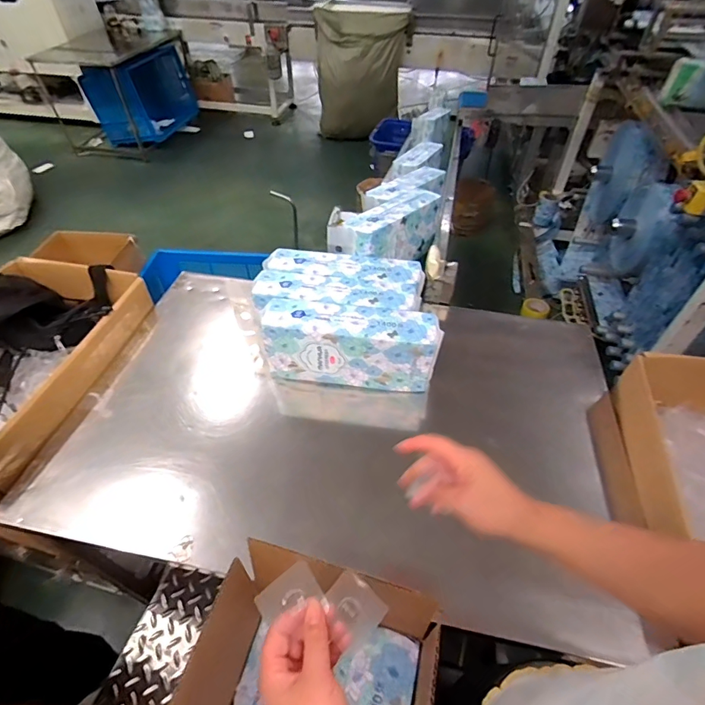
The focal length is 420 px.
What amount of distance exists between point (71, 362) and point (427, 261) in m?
0.844

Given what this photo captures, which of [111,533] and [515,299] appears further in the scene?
[515,299]

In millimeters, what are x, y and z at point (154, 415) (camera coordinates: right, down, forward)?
(-436, 137, 924)

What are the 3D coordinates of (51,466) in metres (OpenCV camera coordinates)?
(-0.573, 0.216, 0.799)

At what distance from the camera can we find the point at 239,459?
2.912ft

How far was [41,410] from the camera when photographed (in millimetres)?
830

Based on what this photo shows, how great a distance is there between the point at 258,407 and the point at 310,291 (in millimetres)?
323

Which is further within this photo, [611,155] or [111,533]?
[611,155]

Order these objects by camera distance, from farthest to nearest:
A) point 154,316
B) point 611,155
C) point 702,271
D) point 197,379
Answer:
point 611,155 → point 702,271 → point 154,316 → point 197,379

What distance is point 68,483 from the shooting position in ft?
2.638

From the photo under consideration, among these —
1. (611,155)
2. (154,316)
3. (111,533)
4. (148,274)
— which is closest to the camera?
(111,533)

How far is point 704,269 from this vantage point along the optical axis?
139.3 centimetres

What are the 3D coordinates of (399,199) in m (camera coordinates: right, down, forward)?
(0.126, -0.410, 1.112)

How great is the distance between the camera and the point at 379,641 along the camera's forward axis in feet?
1.981

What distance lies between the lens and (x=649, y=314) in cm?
167.5

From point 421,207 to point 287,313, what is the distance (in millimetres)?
510

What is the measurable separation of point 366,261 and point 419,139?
4.646 ft

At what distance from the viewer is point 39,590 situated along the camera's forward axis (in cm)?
135.7

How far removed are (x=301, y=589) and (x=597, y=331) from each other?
6.847 ft

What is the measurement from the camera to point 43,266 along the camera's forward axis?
3.728 feet

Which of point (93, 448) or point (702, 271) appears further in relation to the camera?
point (702, 271)

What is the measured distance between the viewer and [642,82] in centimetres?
177.7

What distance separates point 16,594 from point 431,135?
2.492 metres
